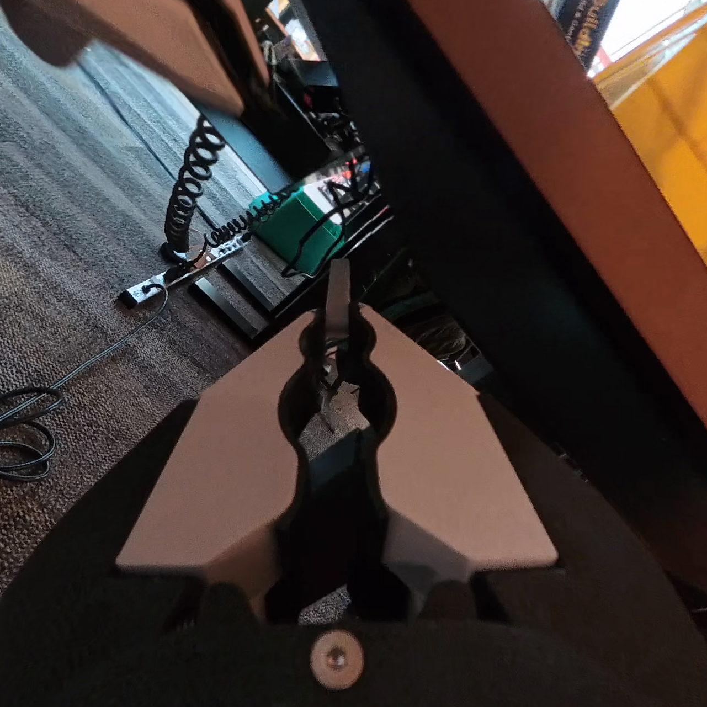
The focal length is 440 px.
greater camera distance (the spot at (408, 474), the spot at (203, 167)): The spot at (203, 167)
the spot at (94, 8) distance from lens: 10.7 cm
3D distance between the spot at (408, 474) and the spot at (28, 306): 96.8 cm
